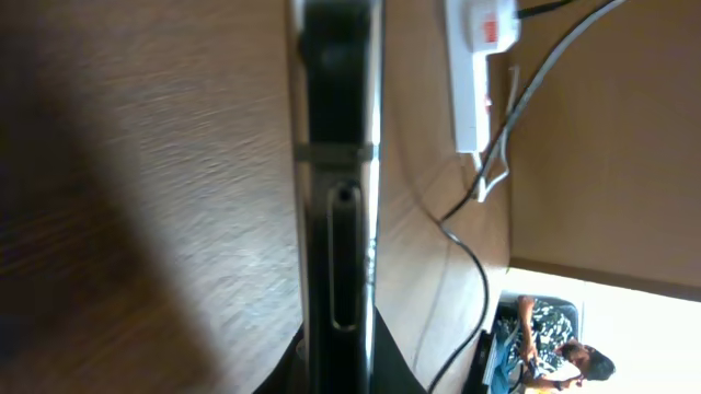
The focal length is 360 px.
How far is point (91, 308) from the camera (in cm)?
9.7
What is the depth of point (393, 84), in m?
0.25
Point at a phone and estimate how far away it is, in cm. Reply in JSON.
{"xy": [334, 26], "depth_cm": 5.0}
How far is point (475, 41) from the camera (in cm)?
33.1
